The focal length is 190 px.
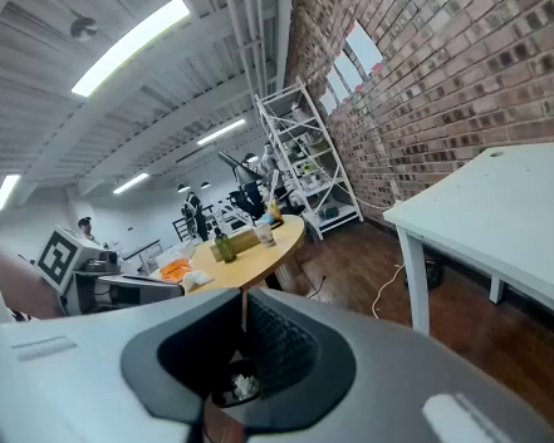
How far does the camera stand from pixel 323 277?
5.643 ft

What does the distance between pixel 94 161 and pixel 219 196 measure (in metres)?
3.062

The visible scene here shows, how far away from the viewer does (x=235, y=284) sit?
0.579 m

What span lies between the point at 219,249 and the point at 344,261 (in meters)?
1.393

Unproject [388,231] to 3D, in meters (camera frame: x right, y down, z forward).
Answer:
(1.147, 0.122, 1.870)

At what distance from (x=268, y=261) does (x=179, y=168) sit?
443.0 centimetres

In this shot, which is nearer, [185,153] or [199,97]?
[199,97]

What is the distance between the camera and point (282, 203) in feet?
8.199

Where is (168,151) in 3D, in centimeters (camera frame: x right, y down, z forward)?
(-260.0, -168.5, 391.5)

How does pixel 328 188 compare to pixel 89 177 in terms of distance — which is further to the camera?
pixel 89 177

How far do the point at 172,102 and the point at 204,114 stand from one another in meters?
0.640

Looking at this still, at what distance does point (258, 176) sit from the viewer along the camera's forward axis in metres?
1.024

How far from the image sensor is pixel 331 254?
2.058 m

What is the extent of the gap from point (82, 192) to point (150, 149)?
2.285 meters

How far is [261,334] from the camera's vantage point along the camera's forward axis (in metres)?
0.096

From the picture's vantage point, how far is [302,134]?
7.847 feet

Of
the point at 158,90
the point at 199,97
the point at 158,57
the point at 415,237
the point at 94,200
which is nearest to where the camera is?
the point at 415,237

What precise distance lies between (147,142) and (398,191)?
4191 mm

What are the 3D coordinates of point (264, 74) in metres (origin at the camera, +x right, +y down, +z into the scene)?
(-0.133, -2.430, 2.606)

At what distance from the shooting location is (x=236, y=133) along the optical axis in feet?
13.624

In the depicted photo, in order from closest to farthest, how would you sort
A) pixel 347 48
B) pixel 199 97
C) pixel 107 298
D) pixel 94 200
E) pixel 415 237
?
1. pixel 107 298
2. pixel 415 237
3. pixel 347 48
4. pixel 199 97
5. pixel 94 200

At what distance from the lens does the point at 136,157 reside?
321.5 centimetres

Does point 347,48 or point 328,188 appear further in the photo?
point 328,188
